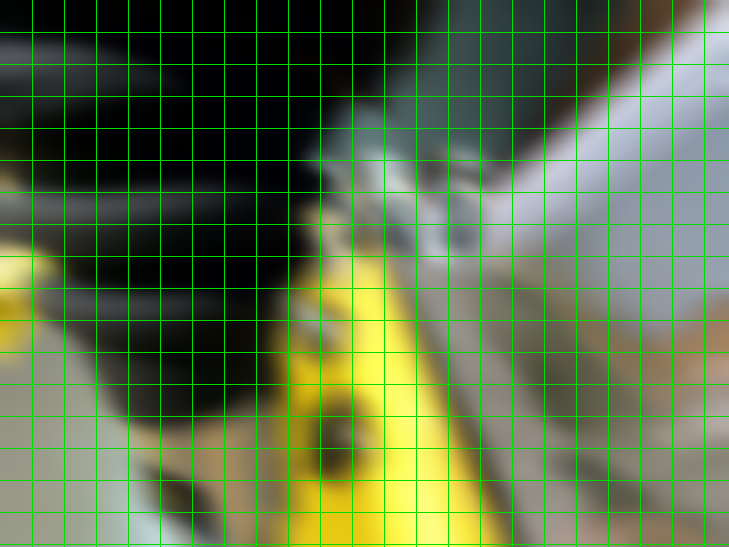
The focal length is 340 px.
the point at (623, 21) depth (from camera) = 15.0 centimetres
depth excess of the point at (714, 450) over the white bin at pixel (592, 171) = 24.7 centimetres
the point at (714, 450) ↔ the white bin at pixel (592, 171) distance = 47.2 centimetres
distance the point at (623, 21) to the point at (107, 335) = 22.3 centimetres
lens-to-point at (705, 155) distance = 17.4 centimetres
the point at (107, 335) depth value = 4.8 centimetres
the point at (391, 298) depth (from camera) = 63.3 centimetres
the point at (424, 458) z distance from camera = 44.8 centimetres
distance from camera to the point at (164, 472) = 6.2 centimetres
